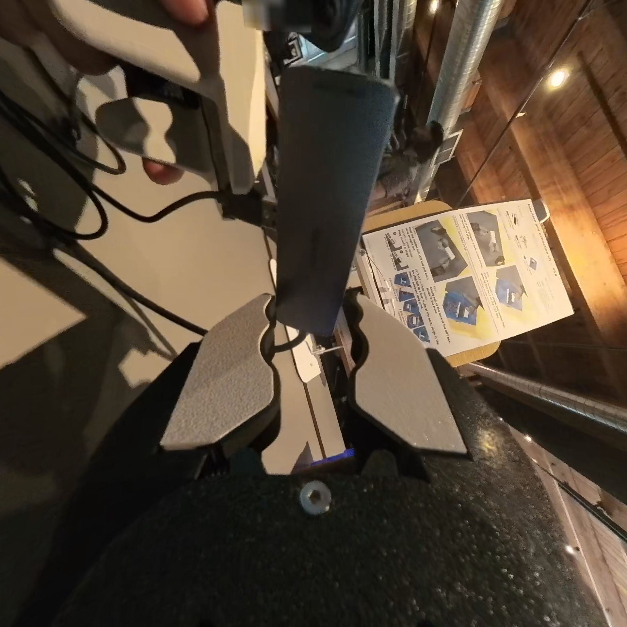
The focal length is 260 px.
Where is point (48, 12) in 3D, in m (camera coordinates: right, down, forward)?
(-0.095, -0.108, 0.094)

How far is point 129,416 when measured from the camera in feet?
0.218

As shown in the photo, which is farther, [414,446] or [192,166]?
[192,166]

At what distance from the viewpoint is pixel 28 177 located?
5.16 inches

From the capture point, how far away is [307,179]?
8.6 cm

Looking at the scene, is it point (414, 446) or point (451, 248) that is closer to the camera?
point (414, 446)

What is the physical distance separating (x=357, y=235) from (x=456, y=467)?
0.075 meters

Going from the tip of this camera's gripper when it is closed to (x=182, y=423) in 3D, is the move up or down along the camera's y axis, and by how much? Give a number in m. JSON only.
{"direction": "down", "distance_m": 0.038}

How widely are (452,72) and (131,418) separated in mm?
4350

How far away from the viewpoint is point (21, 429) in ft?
0.334

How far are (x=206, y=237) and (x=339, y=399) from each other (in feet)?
5.773

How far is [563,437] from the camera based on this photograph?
3.140 meters

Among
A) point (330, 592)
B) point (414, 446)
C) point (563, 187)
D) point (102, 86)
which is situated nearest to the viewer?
point (330, 592)

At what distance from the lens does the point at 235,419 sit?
0.066 metres

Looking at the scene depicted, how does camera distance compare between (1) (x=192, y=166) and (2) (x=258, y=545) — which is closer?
(2) (x=258, y=545)

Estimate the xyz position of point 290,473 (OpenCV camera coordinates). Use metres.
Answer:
(-0.026, 0.183, 0.302)

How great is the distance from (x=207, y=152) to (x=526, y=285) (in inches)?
26.24

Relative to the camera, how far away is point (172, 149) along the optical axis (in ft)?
0.390

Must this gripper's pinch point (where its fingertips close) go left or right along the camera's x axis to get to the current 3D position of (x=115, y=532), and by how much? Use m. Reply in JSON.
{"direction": "left", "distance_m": 0.035}

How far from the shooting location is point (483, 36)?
2567 mm

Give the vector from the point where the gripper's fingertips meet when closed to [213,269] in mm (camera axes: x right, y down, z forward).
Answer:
(-104, -36, 131)

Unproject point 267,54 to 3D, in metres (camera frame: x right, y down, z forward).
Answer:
(-0.464, -2.601, 2.644)

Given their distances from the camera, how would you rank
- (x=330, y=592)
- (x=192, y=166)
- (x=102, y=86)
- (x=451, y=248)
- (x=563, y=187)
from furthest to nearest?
1. (x=563, y=187)
2. (x=451, y=248)
3. (x=102, y=86)
4. (x=192, y=166)
5. (x=330, y=592)

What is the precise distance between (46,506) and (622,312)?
4133mm

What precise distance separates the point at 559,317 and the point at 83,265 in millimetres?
785

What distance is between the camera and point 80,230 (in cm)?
14.9

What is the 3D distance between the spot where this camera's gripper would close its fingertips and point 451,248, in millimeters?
503
